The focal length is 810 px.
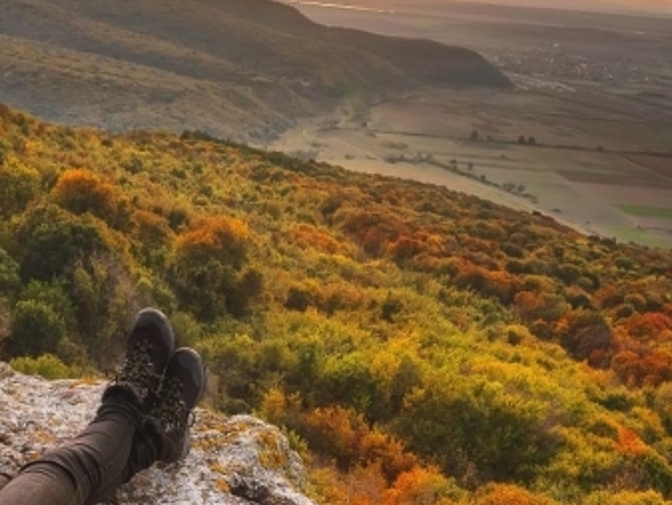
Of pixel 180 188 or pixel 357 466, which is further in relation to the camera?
pixel 180 188

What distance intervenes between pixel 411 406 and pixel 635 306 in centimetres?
1787

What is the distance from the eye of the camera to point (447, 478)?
32.1ft

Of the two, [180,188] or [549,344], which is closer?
[549,344]

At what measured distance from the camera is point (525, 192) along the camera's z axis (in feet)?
251

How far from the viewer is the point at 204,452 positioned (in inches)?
163

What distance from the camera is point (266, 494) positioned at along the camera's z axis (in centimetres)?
393

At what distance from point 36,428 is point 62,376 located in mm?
3509

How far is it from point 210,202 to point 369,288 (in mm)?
7665

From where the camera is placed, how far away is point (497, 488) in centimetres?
960

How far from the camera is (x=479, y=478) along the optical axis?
10682 millimetres

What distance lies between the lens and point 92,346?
33.5 feet

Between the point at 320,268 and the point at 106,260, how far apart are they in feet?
30.1

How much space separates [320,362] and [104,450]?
8600mm

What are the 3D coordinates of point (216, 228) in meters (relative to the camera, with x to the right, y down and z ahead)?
(-2.47, -0.48, 16.71)

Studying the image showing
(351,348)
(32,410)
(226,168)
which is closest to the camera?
(32,410)

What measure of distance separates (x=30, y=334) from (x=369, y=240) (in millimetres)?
19676

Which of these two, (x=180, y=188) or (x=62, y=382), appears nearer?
(x=62, y=382)

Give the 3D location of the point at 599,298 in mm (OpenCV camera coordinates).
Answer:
(8860, 1569, 27172)

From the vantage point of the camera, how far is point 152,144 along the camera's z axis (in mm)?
36684

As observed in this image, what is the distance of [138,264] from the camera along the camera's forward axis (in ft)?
46.6

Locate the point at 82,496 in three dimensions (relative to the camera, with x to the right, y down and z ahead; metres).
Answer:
(-0.96, 0.92, 3.00)

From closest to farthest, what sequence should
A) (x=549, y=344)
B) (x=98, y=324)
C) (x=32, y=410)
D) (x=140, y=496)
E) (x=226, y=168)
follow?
(x=140, y=496)
(x=32, y=410)
(x=98, y=324)
(x=549, y=344)
(x=226, y=168)
